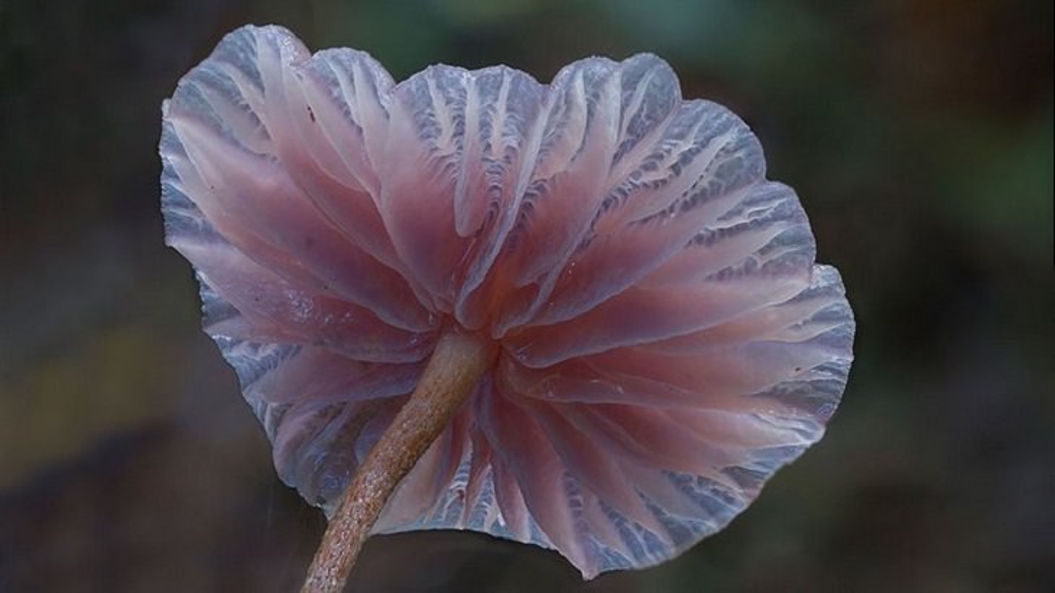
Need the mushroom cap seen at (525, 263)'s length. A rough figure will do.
3cm

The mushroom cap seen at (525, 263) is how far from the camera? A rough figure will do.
8cm

